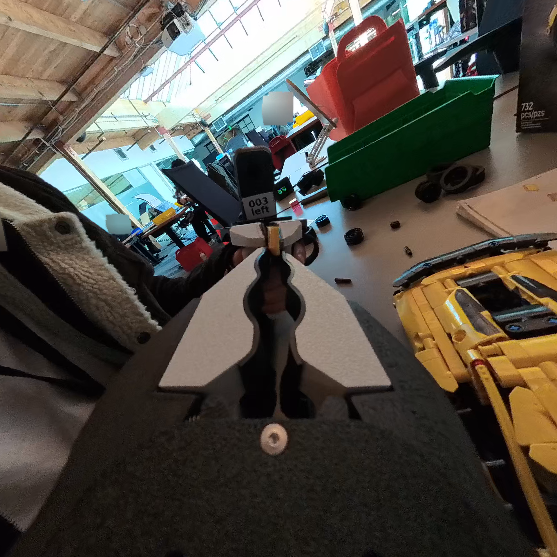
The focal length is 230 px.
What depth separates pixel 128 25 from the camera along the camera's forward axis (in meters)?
3.561

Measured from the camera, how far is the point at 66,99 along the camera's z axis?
160.06 inches

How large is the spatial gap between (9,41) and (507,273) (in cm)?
533.9

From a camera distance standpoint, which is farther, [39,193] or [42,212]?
[39,193]

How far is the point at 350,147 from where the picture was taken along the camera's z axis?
61.6 cm

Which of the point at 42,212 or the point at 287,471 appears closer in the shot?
the point at 287,471

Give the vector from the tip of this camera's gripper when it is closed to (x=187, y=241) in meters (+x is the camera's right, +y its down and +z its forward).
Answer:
(-1.468, -0.576, 3.610)

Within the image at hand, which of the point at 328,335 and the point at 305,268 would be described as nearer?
the point at 328,335

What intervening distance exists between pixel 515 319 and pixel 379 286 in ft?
0.529

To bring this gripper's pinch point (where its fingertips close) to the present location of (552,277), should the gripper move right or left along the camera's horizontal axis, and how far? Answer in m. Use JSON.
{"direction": "right", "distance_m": 0.180}

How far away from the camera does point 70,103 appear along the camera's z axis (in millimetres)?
4259

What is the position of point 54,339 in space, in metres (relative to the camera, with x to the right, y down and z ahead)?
(-0.222, 0.061, 0.232)

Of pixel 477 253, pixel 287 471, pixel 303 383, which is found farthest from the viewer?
pixel 477 253

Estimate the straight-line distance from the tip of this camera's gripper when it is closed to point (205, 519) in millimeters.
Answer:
126

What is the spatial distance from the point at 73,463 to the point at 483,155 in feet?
1.922

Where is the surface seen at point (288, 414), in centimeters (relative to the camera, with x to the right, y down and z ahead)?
(1.0, 13.1, 22.6)

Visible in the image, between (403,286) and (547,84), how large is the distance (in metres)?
0.404

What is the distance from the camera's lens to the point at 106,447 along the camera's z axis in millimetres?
52

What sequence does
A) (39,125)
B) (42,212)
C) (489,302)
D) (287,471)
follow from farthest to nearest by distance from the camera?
(39,125) → (42,212) → (489,302) → (287,471)

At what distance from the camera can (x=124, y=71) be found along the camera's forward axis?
3.886m

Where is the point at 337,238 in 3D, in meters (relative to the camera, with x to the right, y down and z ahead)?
(0.111, -0.074, 0.439)

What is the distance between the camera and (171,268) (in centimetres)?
372.4

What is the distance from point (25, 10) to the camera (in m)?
2.700

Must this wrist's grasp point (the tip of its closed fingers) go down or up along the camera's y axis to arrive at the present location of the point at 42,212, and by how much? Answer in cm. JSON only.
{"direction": "up", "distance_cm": 5.1}

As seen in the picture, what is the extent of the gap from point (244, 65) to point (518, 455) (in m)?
6.705

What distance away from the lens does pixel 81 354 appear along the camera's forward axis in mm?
249

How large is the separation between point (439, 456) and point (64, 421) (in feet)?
1.019
